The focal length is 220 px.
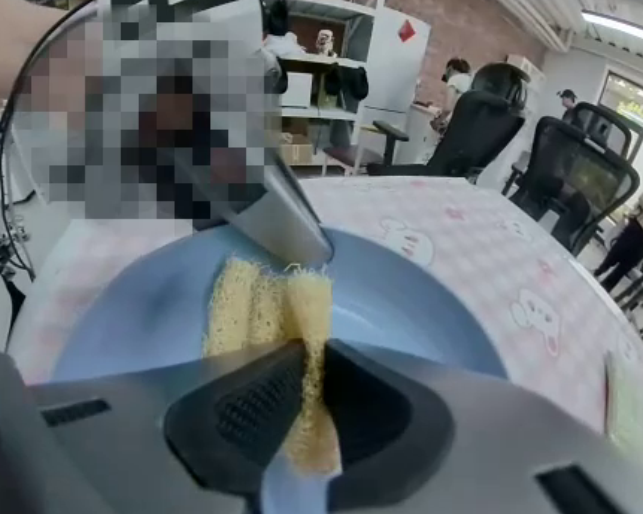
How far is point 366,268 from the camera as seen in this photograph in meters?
0.14

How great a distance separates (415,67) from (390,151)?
1.30m

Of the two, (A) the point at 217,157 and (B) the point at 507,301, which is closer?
(A) the point at 217,157

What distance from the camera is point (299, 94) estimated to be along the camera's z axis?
1.39 meters

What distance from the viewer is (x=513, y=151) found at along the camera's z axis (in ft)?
6.78

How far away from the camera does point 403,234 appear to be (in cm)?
26.2

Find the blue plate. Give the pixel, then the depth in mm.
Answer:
(428, 303), 132 mm

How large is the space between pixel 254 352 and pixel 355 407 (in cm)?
4.8

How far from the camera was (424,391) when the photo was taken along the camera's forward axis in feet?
0.20

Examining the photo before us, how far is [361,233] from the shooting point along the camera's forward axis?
10.00 inches

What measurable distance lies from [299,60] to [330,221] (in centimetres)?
165.1

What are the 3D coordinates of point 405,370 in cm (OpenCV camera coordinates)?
(3.0, 4.2, 7.5)

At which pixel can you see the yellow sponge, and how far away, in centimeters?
(263, 303), 11.9 centimeters

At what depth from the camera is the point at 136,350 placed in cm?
10.5

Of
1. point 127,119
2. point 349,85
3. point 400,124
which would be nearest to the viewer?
point 127,119

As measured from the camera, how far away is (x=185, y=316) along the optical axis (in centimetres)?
12.6

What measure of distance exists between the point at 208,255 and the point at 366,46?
2.05 meters

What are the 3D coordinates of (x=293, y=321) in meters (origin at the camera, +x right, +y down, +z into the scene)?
(-0.014, 0.033, 0.111)

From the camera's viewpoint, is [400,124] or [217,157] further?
[400,124]
